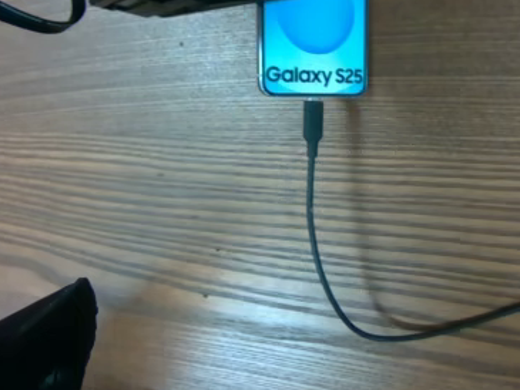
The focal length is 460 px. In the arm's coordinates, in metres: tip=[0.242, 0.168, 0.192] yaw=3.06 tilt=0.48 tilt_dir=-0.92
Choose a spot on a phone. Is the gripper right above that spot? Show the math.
Phone: at (312, 36)
Where the gripper would land: (428, 172)
Offset right in the picture ≈ -0.068 m
Offset up in the picture ≈ 0.083 m
Picture right, in the arm's axes = (cos(yaw), sin(yaw)) = (cos(3.06), sin(3.06)) = (-0.997, 0.082)
Picture up, in the arm's axes = (-sin(yaw), cos(yaw)) = (-0.082, -0.997)
Move = offset right × picture right + offset up × picture up = -0.068 × (-0.997, 0.082) + 0.083 × (-0.082, -0.997) = (0.061, -0.088) m
New position = tip + move = (0.242, 0.168) + (0.061, -0.088) = (0.303, 0.080) m
Distance to move = √(0.061² + (-0.088)²) = 0.107 m
Lined up (within 0.02 m)? 0.107 ≥ 0.02, so no
